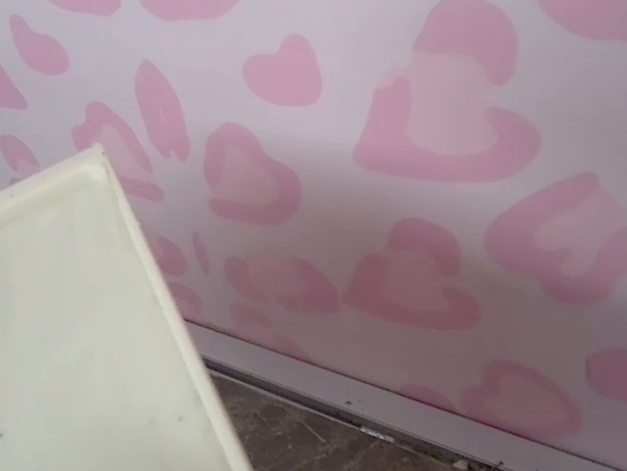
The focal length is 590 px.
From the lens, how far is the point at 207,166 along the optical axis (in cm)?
31.5

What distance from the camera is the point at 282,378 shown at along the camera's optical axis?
0.388 m

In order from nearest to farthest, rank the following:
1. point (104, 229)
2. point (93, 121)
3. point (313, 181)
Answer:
point (104, 229), point (313, 181), point (93, 121)

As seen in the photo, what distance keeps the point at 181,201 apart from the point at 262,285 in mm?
69

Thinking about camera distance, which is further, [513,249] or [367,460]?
[367,460]

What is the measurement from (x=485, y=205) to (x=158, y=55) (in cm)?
15.9

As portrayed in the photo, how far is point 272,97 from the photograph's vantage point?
269mm

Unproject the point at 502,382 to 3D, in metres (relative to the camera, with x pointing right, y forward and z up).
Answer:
(0.095, 0.333, -0.073)

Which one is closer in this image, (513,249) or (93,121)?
(513,249)

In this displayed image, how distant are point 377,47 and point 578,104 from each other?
0.071m

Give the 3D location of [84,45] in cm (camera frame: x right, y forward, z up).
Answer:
(-11.8, 29.1, 9.0)

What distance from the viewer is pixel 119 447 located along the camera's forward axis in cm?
11.1

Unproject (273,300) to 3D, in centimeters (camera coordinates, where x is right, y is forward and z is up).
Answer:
(-2.8, 37.0, -3.8)

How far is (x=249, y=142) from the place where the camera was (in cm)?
29.1

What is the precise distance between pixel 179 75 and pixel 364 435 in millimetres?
208

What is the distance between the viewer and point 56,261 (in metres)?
0.137

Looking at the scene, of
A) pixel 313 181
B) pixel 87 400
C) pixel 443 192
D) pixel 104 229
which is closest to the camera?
pixel 87 400

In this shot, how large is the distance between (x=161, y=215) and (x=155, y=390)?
25.3 centimetres

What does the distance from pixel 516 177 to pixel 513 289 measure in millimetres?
59

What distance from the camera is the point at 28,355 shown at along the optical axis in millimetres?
123

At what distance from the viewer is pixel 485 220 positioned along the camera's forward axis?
269mm

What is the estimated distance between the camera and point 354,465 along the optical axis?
33.0 cm
